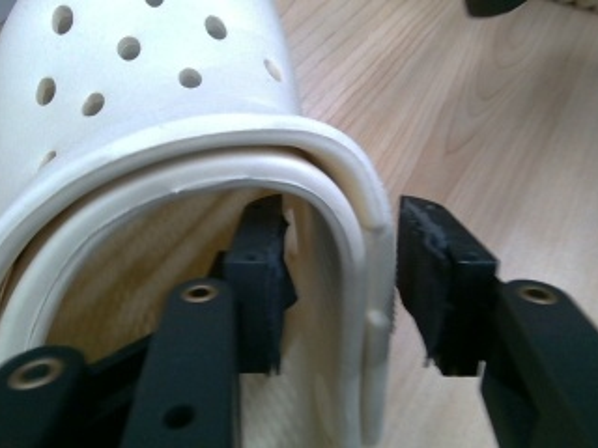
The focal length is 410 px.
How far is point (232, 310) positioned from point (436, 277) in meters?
0.041

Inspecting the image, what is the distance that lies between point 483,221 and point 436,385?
0.083 metres

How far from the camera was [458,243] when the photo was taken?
0.263 ft

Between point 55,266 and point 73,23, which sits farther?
point 73,23

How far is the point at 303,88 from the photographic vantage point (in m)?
0.200

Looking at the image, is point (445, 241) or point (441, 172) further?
point (441, 172)

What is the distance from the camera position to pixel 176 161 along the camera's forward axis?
6.7 centimetres

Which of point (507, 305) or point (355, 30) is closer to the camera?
point (507, 305)

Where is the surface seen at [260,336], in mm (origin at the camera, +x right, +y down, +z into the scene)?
(-7, 21, 75)

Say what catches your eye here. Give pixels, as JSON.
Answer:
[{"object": "clog", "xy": [139, 112]}]

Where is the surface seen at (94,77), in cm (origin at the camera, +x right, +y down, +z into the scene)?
(-5.3, -3.8, 10.5)

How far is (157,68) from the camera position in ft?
0.352

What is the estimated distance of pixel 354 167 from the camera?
3.00 inches

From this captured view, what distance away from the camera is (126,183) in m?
0.066

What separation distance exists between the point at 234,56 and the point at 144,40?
2.5 centimetres

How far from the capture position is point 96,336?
13.4 centimetres

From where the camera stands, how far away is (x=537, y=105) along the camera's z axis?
0.766 ft

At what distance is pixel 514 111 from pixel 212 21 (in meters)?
0.183
